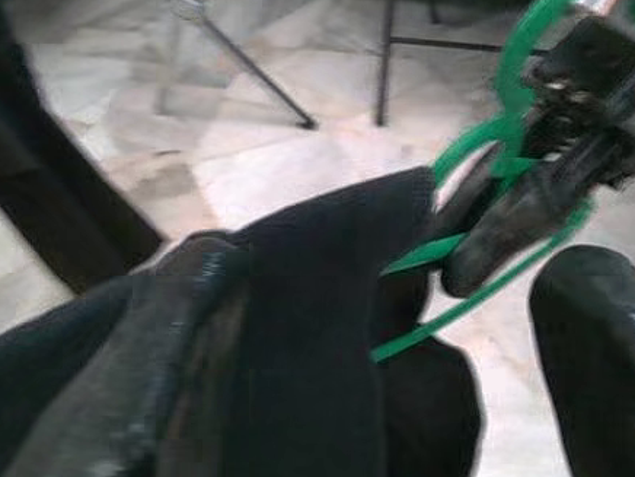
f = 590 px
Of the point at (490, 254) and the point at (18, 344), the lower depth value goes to the point at (18, 344).
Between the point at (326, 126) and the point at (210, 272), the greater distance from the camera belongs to the point at (326, 126).
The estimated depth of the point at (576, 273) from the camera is 0.085 metres.
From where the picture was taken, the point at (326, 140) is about 1.261 metres away.
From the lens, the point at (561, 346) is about 0.086 metres away.
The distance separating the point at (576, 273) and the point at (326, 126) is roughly 1.233 metres.
